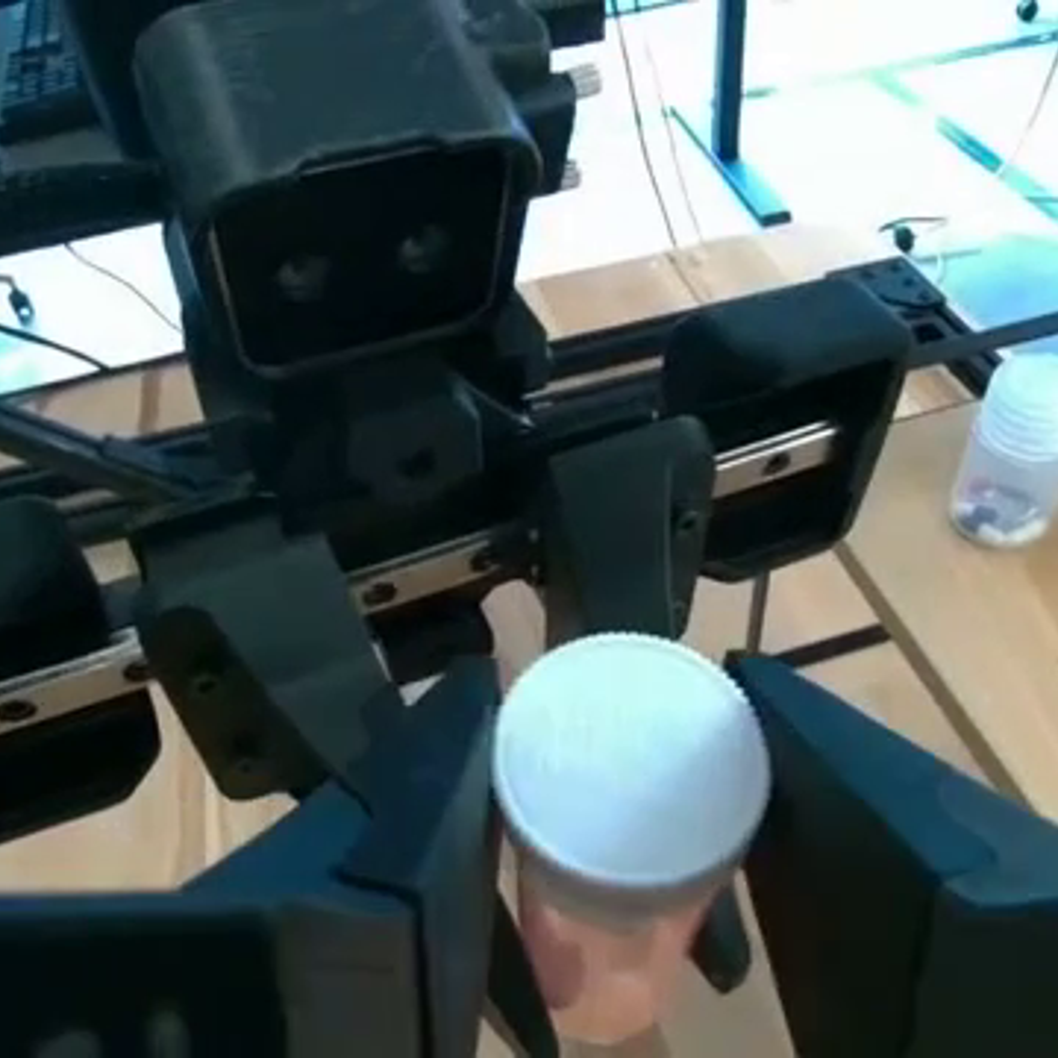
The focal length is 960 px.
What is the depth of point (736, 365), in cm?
16.7
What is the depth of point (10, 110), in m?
0.858
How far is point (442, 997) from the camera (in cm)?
7.0
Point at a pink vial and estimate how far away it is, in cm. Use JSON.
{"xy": [633, 774], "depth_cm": 8.8}
